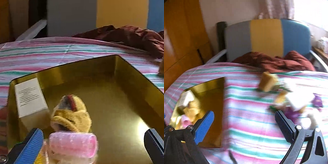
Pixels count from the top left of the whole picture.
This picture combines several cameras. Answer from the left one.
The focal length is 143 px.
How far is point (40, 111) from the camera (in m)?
0.22
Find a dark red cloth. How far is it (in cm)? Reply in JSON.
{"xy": [140, 39], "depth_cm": 47.3}
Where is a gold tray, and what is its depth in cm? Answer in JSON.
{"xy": [155, 104], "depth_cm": 27.7}
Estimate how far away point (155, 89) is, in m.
0.27
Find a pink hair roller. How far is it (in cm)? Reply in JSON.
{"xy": [74, 145], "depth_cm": 18.6}
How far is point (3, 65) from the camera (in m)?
0.43
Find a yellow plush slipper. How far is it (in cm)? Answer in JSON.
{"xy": [74, 113], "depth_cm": 22.7}
